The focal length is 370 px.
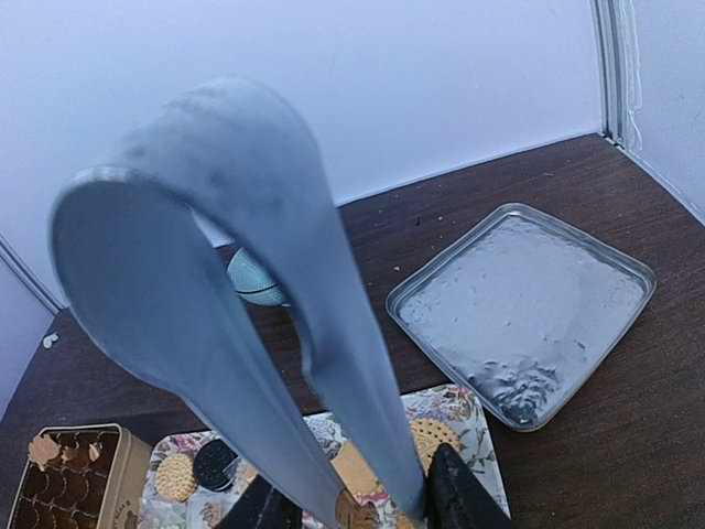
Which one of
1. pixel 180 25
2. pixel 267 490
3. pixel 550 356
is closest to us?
pixel 267 490

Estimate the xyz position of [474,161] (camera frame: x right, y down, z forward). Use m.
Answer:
(0.169, -0.147, 0.515)

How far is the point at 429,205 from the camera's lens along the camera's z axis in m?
0.452

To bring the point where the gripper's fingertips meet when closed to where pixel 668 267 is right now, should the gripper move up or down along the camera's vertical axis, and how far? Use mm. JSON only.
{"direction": "up", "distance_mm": 50}

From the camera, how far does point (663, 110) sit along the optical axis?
343 millimetres

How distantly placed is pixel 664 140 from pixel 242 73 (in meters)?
0.570

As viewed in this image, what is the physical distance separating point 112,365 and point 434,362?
44.2cm

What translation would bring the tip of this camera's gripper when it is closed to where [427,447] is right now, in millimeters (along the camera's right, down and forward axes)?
(44, 68, 131)

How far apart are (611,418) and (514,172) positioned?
0.331 m

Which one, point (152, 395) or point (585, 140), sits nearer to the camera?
point (152, 395)

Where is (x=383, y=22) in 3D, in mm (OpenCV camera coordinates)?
(32, -292, 392)

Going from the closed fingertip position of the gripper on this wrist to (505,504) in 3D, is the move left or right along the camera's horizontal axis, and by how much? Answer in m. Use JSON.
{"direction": "right", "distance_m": 0.085}

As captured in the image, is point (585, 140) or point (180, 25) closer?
point (180, 25)

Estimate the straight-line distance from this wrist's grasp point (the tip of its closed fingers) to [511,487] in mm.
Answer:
165

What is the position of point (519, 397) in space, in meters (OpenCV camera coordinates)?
(0.115, 0.096, 0.238)

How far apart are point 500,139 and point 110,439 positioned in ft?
1.969

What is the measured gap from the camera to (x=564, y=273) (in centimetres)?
29.8

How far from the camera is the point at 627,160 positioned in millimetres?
379

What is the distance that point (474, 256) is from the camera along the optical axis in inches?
13.89

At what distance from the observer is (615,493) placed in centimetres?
16.1

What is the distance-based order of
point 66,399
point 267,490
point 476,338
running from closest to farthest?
point 267,490
point 476,338
point 66,399

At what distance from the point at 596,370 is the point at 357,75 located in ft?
1.370

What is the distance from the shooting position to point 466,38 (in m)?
0.402

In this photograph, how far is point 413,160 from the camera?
0.513 meters

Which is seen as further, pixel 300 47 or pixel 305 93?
pixel 305 93

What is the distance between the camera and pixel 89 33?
14.29 inches

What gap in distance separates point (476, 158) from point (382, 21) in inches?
9.22
